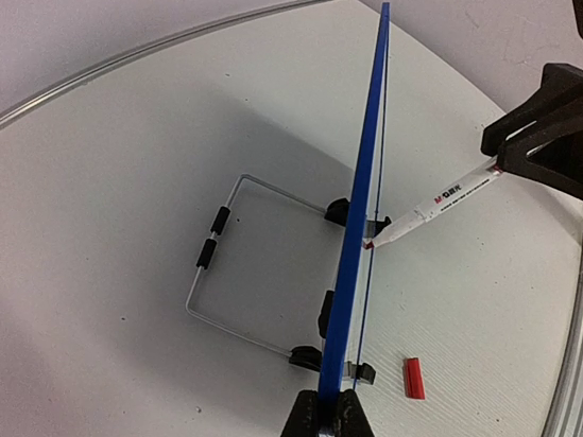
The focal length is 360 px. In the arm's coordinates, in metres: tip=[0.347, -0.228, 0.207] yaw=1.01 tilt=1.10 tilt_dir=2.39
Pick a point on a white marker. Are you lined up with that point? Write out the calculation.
White marker: pixel (484, 174)
Spot straight below the gripper: (243, 423)
Offset right in the picture ≈ 0.083 m
Offset up in the picture ≈ 0.107 m
Picture right, in the arm's axes = (cos(yaw), sin(yaw)) = (cos(1.01), sin(1.01)) = (0.532, 0.847)
Picture up, in the arm's axes = (-sin(yaw), cos(yaw)) = (-0.847, 0.532)
Move = offset right * picture right + offset up * picture up = 0.083 * (0.532, 0.847) + 0.107 * (-0.847, 0.532) = (-0.046, 0.127) m
New position = tip + move = (0.347, -0.228) + (-0.046, 0.127) = (0.301, -0.101) m
Distance to move = sqrt((-0.046)^2 + 0.127^2) = 0.135 m
Lined up (within 0.02 m)? 0.135 >= 0.02, so no
